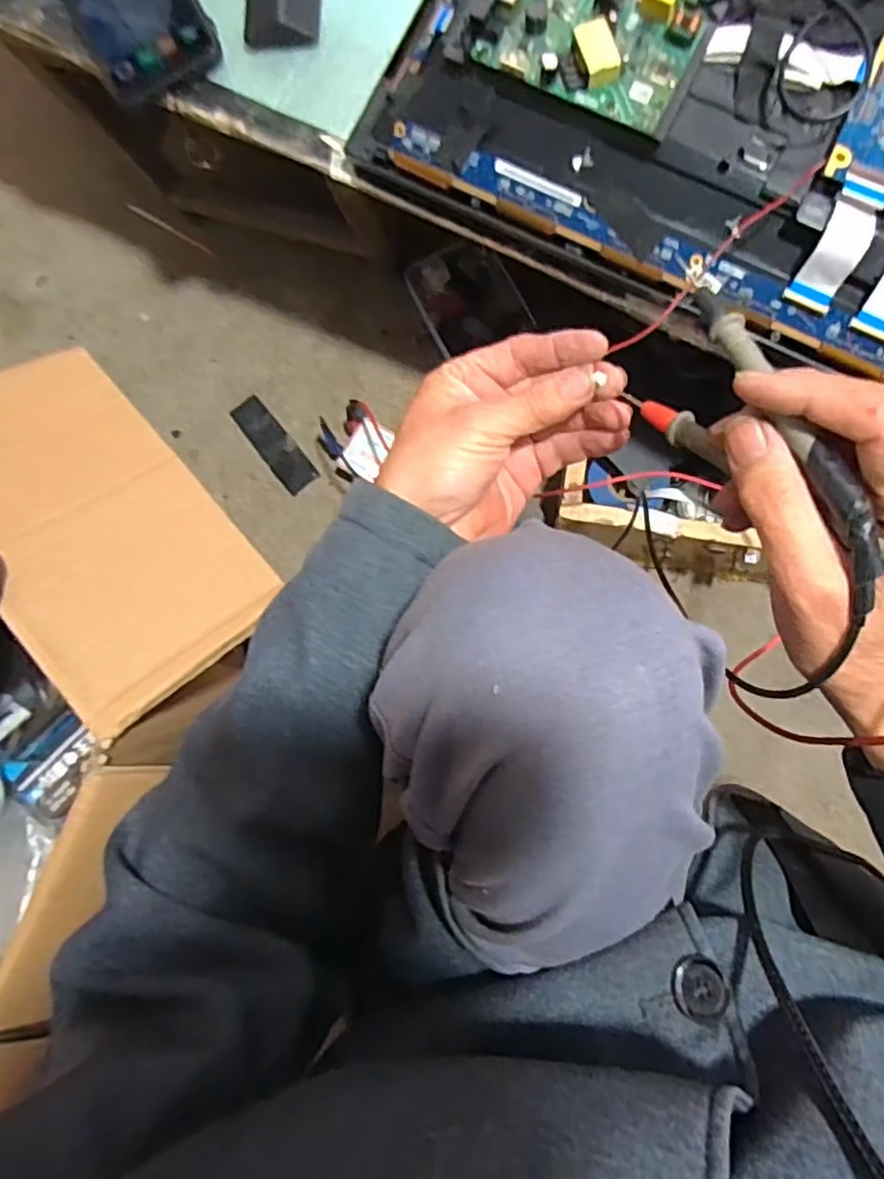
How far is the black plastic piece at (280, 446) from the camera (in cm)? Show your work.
Opposite edges: (241, 402), (307, 487)
True size ≈ 11.4 cm
Apparent size = √((307 − 241)² + (487 − 402)²) = 108 px
Focal length ≈ 680 px
Distance = focal length × true size / apparent size = 680 × 11.4 / 108 = 71.8 cm
